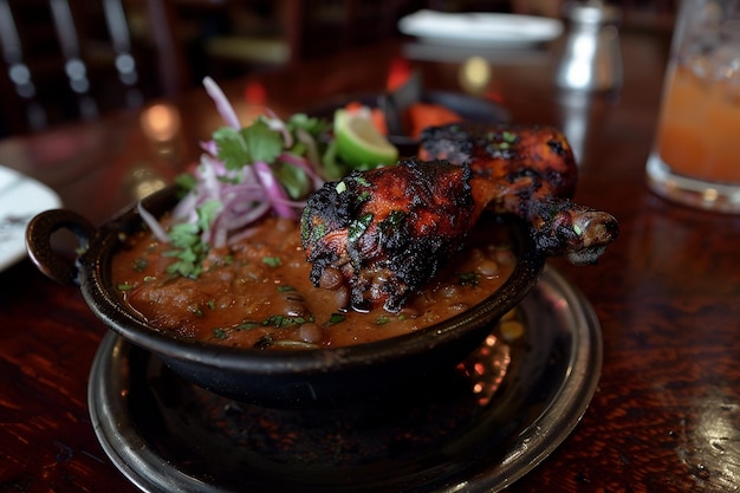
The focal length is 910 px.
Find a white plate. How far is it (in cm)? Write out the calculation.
Position in the image: (479, 28)
Edges: (398, 25), (562, 31)
Apparent size = sqrt((562 - 398)^2 + (31 - 25)^2) = 164 px
True size: about 14.7 cm
Distance from the camera = focal length * true size / apparent size = 910 * 14.7 / 164 = 81.6 cm
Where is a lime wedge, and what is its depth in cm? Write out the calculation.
Position in the image: (362, 140)
Edges: (335, 114), (393, 163)
Apparent size = sqrt((393 - 335)^2 + (163 - 114)^2) = 76 px
True size: about 3.7 cm
Distance from the camera = focal length * true size / apparent size = 910 * 3.7 / 76 = 44.3 cm
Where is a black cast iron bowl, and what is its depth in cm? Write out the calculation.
Position in the image: (274, 365)
Edges: (37, 266), (466, 355)
Apparent size = sqrt((466 - 37)^2 + (355 - 266)^2) = 438 px
True size: about 14.5 cm
Distance from the camera = focal length * true size / apparent size = 910 * 14.5 / 438 = 30.1 cm
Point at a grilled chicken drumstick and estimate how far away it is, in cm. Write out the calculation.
Position in the image: (441, 212)
Edges: (304, 247), (573, 176)
Apparent size = sqrt((573 - 304)^2 + (247 - 176)^2) = 278 px
True size: about 9.8 cm
Distance from the camera = focal length * true size / apparent size = 910 * 9.8 / 278 = 32.1 cm
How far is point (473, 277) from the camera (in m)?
0.333
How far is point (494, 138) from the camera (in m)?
0.368
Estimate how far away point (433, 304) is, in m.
0.323
